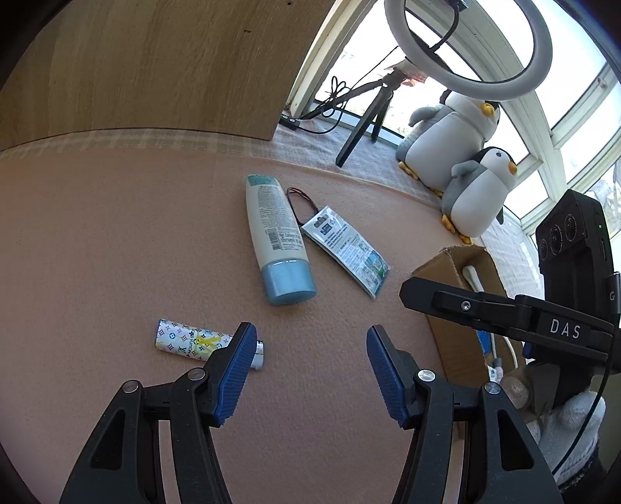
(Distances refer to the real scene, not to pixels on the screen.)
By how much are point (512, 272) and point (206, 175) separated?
2.740 feet

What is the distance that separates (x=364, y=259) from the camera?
0.264 m

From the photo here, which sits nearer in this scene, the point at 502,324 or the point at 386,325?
the point at 502,324

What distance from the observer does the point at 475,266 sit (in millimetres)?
346

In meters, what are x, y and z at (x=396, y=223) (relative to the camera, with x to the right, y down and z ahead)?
(0.128, -0.062, 0.342)

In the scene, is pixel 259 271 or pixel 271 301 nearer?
pixel 271 301

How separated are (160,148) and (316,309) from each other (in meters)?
0.264

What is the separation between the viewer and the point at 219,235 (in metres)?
0.209

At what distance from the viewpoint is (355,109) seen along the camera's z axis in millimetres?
447

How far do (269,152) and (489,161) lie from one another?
1.325 ft

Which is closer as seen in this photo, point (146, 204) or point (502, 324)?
point (502, 324)

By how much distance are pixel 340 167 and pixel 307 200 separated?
0.120 meters

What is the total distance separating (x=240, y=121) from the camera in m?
0.275

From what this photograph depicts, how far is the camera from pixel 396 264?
29.6cm

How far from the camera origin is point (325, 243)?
24.8 centimetres

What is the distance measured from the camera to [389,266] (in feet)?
0.934

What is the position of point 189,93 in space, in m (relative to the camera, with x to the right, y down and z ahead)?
(-0.155, -0.219, 0.218)
